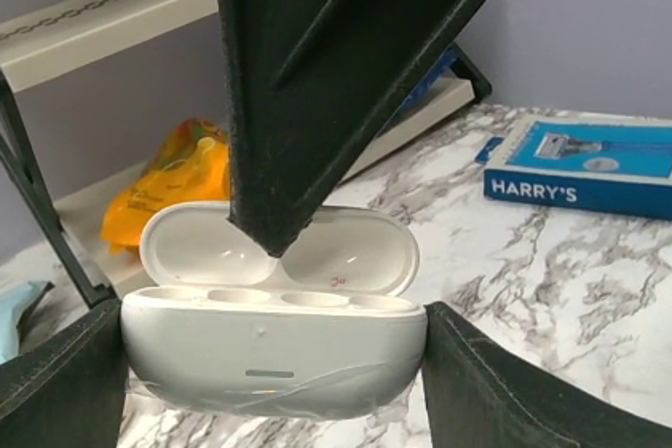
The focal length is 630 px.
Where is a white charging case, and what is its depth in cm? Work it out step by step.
Location: (308, 335)
Endpoints: (123, 305), (425, 316)
Span in pixels = sqrt((425 - 123)^2 + (316 - 305)^2) = 302 px
True span ≈ 6.3 cm
Distance from the camera = focal length * true span / span in pixels = 630 * 6.3 / 302 = 13.1 cm
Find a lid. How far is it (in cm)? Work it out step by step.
Location: (351, 249)
Endpoints: (141, 241), (418, 253)
Span in pixels = sqrt((418 - 141)^2 + (253 - 241)^2) = 277 px
True span ≈ 6.6 cm
Distance from the camera = focal length * true span / span in pixels = 630 * 6.6 / 277 = 15.0 cm
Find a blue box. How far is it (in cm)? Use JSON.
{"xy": [663, 169], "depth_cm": 50.0}
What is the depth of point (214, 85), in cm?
85.1
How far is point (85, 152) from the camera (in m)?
0.744
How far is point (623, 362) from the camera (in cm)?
39.3
